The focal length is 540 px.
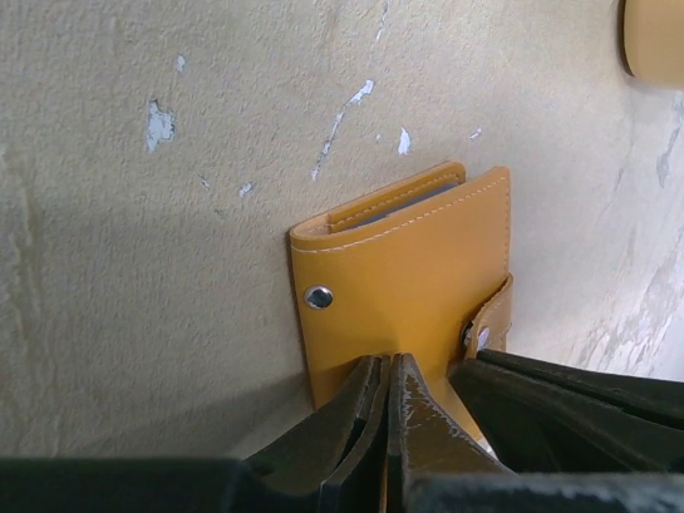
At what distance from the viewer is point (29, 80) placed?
9.2 cm

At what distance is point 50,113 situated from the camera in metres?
0.095

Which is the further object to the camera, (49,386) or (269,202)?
(269,202)

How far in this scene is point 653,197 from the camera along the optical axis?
0.337m

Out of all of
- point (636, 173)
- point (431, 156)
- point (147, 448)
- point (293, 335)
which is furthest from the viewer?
point (636, 173)

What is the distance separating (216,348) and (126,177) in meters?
0.043

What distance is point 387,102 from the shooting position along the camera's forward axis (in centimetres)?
14.6

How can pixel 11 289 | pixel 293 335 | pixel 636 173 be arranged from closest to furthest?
pixel 11 289
pixel 293 335
pixel 636 173

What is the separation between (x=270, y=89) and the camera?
121mm

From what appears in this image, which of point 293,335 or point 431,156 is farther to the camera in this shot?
point 431,156

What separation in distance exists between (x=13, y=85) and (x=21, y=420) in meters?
0.057

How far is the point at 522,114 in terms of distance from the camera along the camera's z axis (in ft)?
0.643

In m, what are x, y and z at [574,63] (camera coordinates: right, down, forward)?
(0.097, -0.081, 0.215)

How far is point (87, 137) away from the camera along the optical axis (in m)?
0.099

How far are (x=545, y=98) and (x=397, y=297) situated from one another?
0.115m

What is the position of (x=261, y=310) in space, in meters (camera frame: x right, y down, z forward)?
(-0.019, 0.013, 0.134)

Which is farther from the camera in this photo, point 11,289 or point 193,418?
point 193,418

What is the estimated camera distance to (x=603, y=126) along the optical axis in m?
0.250

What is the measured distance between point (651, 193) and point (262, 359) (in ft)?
1.008

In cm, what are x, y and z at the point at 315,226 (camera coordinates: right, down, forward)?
(-0.6, -0.7, 13.6)

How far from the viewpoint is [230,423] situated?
136mm

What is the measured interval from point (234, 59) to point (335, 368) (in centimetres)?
7.9

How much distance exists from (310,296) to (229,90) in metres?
0.050
